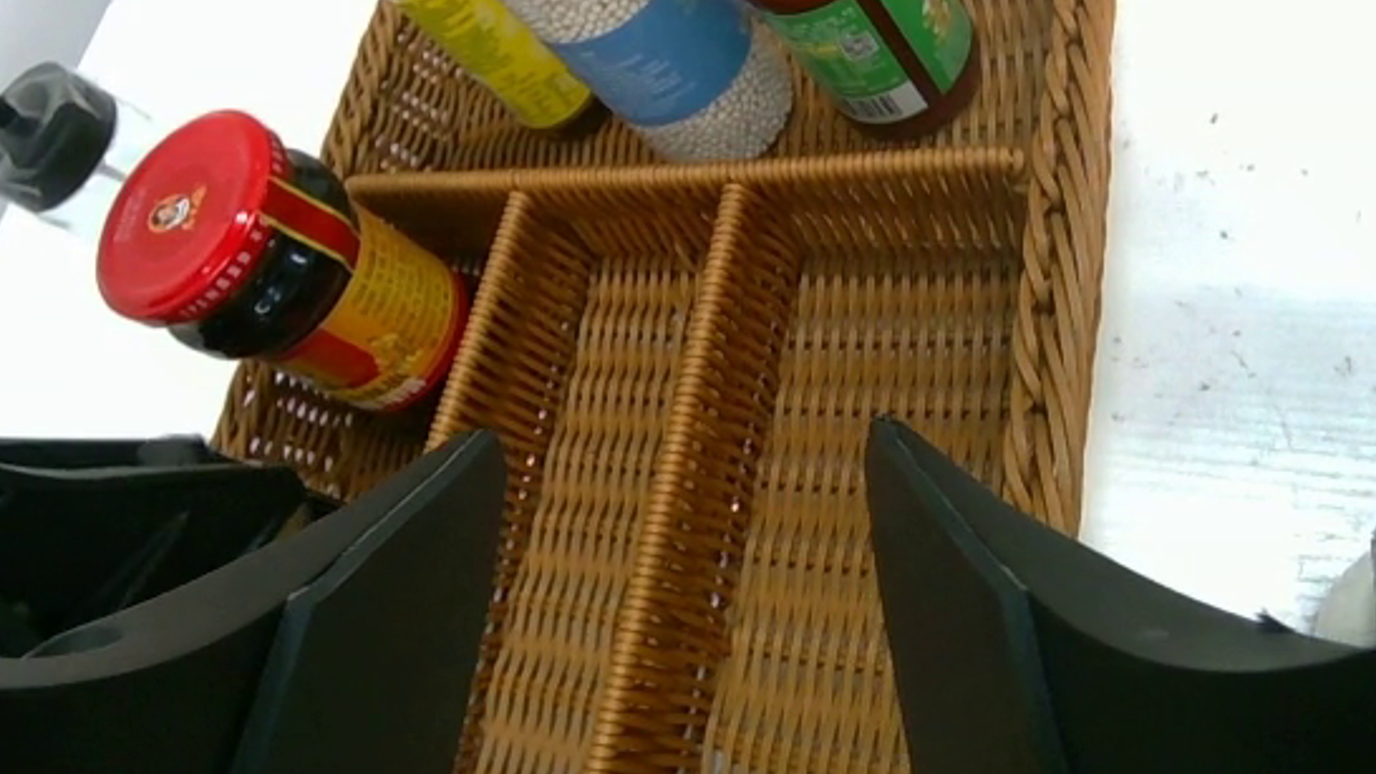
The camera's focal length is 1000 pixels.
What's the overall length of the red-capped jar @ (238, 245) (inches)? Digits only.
4.3
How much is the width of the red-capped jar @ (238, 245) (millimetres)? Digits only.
57
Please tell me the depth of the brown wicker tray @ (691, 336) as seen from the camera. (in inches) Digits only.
11.1
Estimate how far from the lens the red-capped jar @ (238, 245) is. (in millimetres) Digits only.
260
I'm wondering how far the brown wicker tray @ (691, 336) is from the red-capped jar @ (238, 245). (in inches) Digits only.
4.9
